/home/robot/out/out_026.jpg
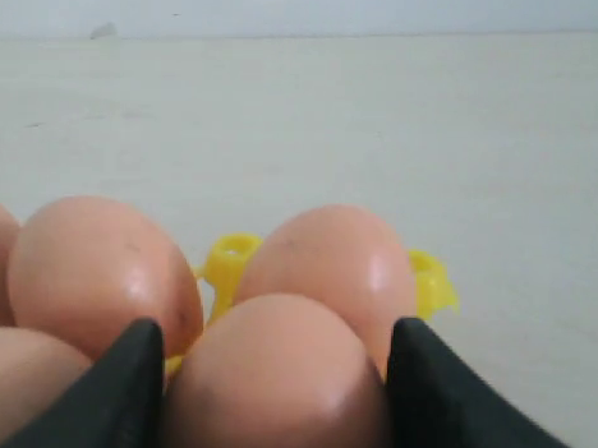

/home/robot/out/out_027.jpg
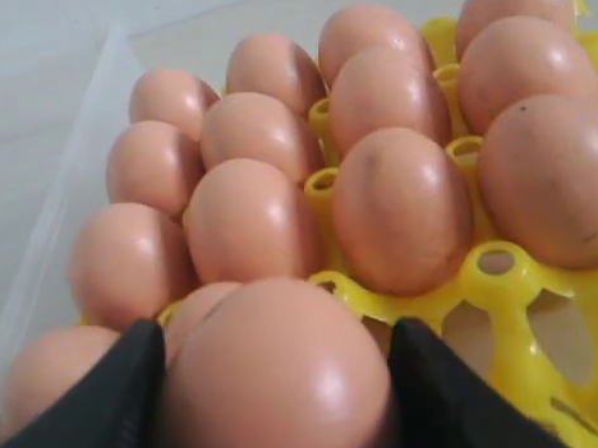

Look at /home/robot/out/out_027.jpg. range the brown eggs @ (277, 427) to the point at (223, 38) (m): 0.407
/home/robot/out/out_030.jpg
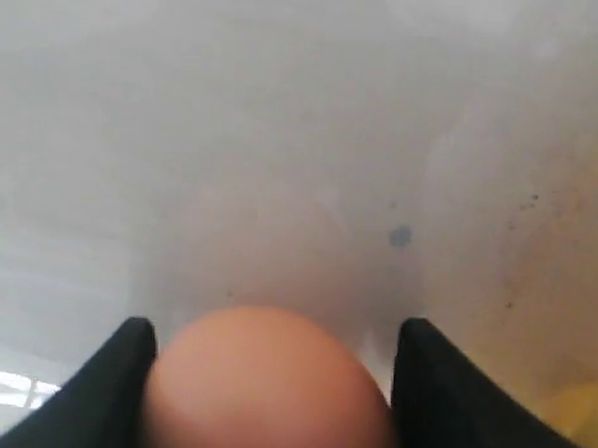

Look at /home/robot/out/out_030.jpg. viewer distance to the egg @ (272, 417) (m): 0.092
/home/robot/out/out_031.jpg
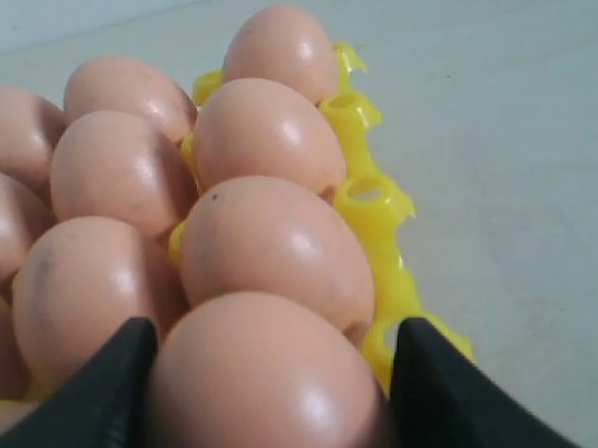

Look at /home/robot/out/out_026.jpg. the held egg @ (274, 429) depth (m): 0.093
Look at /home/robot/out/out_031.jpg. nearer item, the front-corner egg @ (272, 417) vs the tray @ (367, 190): front-corner egg
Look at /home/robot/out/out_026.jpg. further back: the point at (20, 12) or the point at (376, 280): point at (20, 12)
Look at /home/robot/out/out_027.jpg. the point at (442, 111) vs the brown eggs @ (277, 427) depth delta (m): 0.127
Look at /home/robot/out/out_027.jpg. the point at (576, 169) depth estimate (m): 0.161
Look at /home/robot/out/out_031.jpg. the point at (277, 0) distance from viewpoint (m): 0.373
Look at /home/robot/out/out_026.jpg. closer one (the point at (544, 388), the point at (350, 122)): point at (544, 388)
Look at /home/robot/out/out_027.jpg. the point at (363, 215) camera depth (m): 0.182
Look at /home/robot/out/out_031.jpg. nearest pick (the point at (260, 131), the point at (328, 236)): point at (328, 236)
